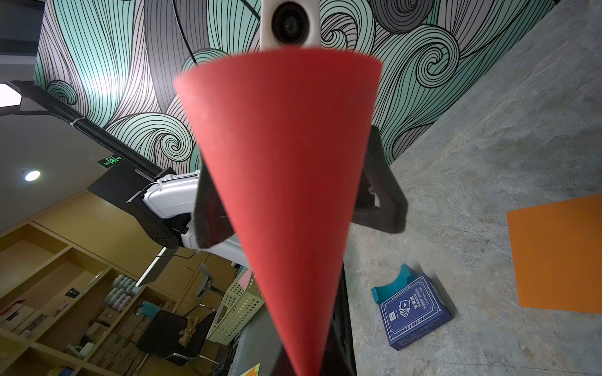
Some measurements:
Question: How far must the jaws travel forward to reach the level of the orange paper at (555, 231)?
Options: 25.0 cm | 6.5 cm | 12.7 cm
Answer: 12.7 cm

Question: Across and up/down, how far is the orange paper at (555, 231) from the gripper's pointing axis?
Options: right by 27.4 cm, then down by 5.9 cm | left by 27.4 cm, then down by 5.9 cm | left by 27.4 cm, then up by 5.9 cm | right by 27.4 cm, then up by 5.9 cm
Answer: right by 27.4 cm, then down by 5.9 cm

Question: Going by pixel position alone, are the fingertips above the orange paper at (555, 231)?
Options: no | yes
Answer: no

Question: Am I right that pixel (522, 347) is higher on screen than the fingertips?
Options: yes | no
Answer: no

